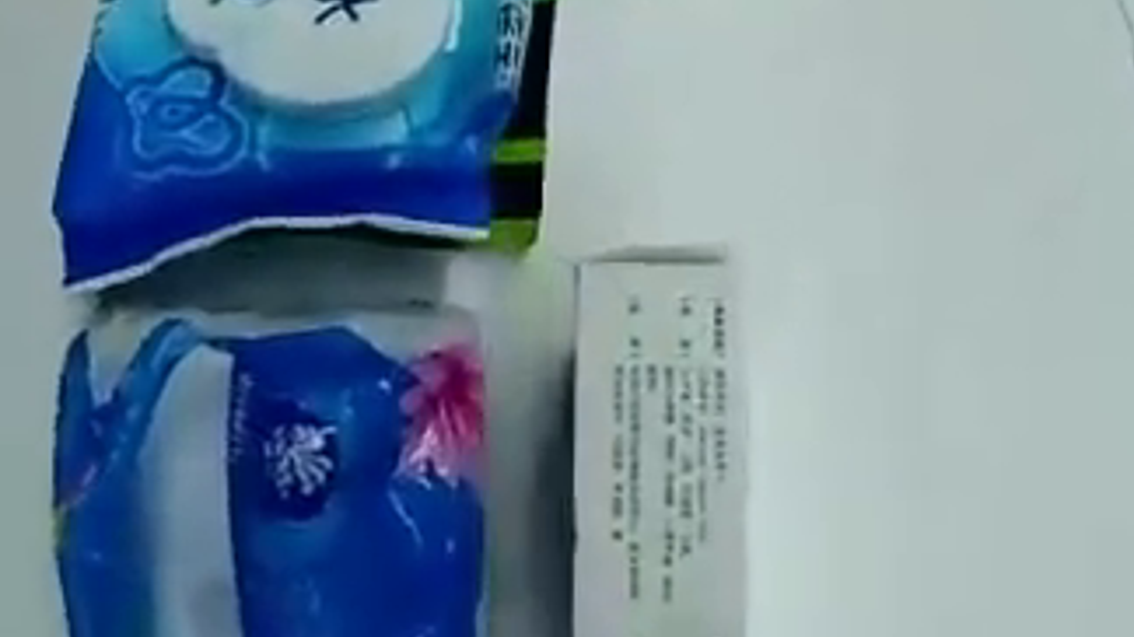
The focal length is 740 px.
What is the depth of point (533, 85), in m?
0.153
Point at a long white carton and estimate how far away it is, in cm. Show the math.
Position in the image: (656, 372)
Opposite edges: (575, 591), (743, 591)
Size in the image = 743 - 575 = 168 px
True size: about 2.6 cm
Distance from the camera = focal length * true size / size in the image = 740 * 2.6 / 168 = 11.5 cm
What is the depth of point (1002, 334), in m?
0.210
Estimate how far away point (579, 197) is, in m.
0.186
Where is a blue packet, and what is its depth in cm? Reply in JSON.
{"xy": [267, 491], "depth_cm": 10.9}
